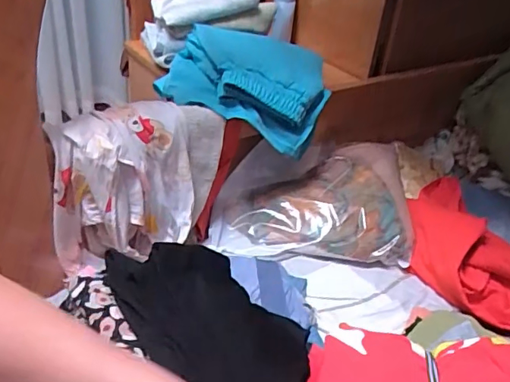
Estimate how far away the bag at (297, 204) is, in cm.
90.9
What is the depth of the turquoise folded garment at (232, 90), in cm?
85.7
